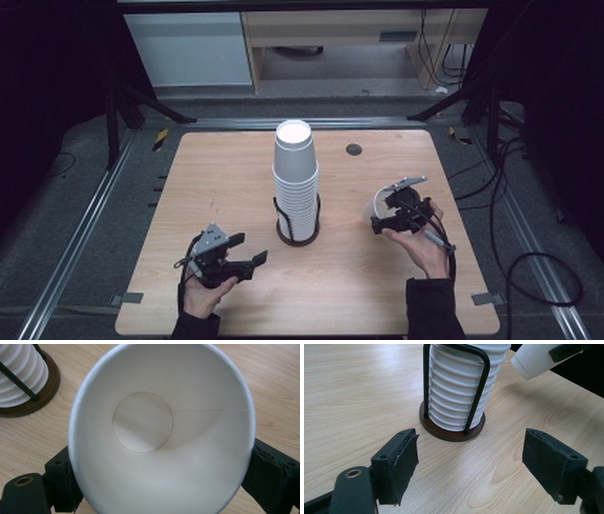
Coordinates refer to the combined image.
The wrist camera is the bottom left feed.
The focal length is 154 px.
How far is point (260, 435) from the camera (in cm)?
22.3
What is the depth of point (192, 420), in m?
0.101
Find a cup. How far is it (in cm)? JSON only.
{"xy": [158, 432], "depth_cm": 12.6}
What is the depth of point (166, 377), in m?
0.092
